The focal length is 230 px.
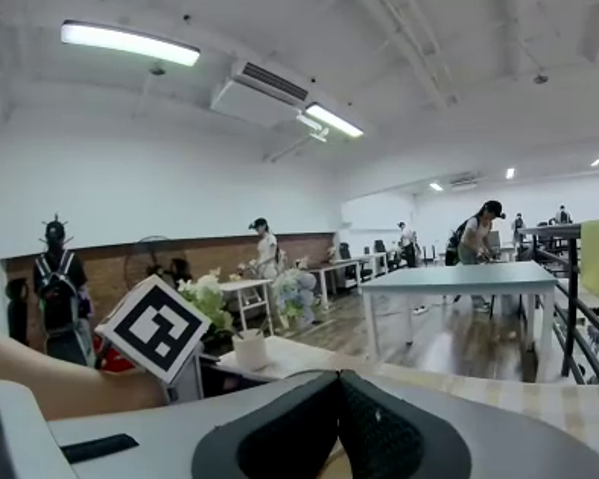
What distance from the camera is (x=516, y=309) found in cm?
175.2

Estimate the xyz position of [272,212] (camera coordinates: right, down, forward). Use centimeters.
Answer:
(-45.6, -46.8, 396.4)

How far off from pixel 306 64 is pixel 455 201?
15.406 feet

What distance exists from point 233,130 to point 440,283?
3.66 m

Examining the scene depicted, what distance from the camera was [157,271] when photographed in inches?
98.34

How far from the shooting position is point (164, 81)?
7.911 feet

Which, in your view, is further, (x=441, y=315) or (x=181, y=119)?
(x=181, y=119)

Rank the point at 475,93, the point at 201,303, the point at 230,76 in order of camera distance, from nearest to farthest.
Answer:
the point at 201,303 < the point at 230,76 < the point at 475,93

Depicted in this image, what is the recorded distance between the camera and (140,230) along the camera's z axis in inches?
104.46

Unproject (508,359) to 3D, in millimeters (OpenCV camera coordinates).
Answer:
(1556, 893, 1158)

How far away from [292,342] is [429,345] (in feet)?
5.66

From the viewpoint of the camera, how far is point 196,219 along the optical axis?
10.278 ft

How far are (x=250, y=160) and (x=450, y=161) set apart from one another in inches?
132.91

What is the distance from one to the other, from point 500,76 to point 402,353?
424.8 centimetres

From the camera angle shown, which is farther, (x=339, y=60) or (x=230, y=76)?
(x=339, y=60)

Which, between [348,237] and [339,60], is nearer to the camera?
[339,60]

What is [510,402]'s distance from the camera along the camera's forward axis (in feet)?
0.72

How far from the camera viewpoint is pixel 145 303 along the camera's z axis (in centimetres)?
16.7

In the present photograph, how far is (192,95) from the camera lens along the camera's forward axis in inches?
108.74

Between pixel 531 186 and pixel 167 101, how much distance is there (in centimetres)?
698.2

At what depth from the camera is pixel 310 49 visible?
7.856 feet

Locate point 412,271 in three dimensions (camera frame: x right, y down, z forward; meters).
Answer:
(0.944, 0.259, 1.760)

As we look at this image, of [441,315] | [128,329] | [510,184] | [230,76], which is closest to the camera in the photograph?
[128,329]
